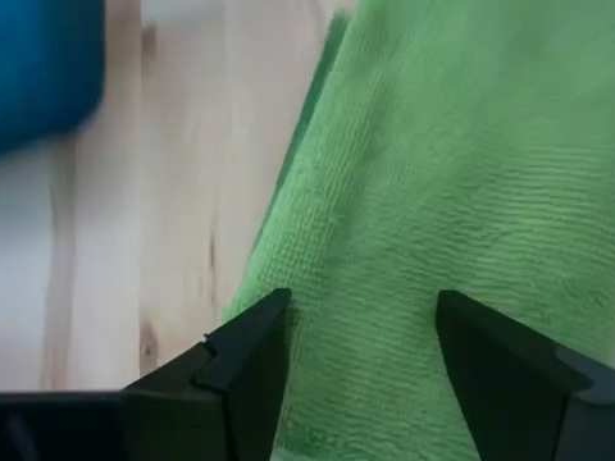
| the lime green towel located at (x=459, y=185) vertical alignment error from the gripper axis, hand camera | Up: 1.1 in. |
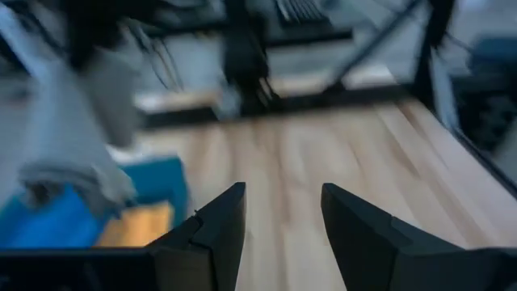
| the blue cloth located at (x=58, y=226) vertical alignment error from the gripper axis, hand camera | Down: 6.6 in. |
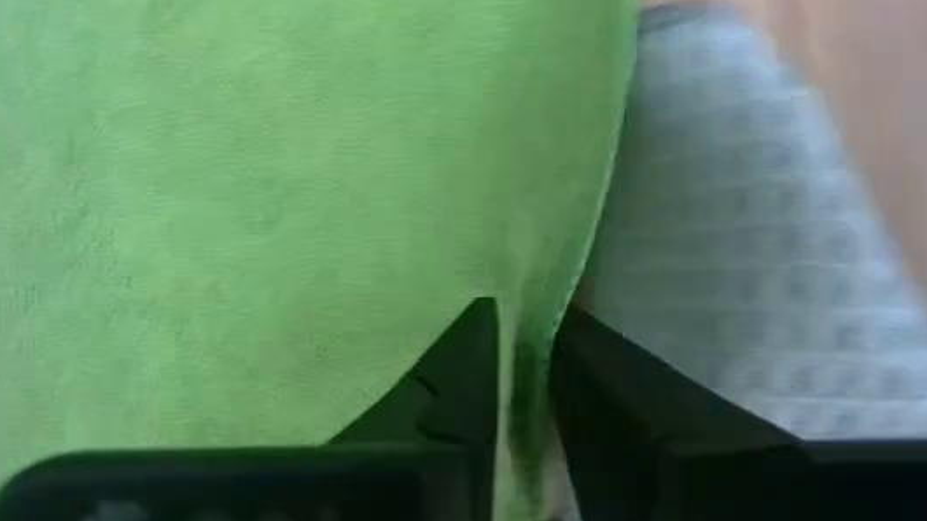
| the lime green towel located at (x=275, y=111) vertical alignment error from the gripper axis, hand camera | Up: 1.4 in. |
